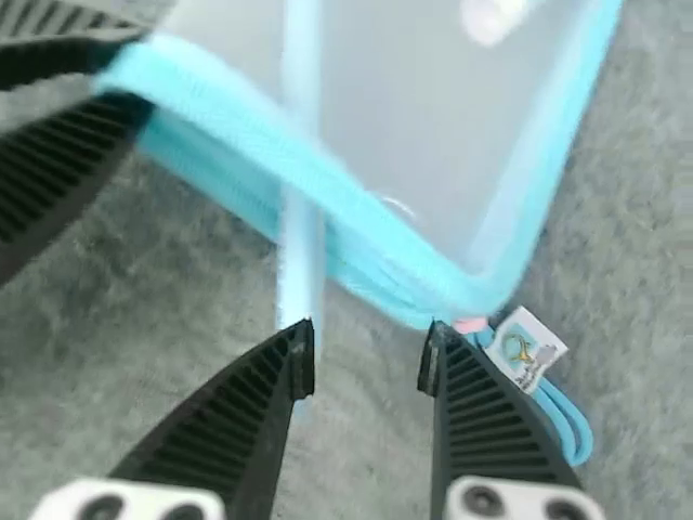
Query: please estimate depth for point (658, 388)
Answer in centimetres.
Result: Maybe 23.8 centimetres.
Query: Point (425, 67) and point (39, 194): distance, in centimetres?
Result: My estimate is 16.1 centimetres.
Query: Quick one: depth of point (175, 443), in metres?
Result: It's 0.086 metres away.
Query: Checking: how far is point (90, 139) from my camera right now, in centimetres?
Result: 10.7 centimetres.
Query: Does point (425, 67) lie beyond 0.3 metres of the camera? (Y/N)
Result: N.
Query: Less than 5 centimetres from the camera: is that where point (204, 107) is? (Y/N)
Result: N.
